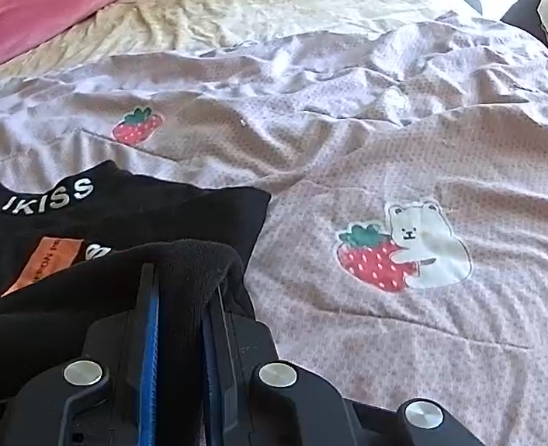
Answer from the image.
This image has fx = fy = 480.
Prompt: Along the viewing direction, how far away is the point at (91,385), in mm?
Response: Close to 72 mm.

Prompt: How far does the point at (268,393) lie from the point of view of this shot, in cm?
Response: The point at (268,393) sits about 7.7 cm away.

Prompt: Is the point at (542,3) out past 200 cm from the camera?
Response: no

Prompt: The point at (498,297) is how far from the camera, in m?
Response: It's roughly 0.277 m from the lens.

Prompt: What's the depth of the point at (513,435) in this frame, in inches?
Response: It's about 8.3 in away.

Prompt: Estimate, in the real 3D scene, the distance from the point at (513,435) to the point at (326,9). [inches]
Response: It comes to 29.8 in.

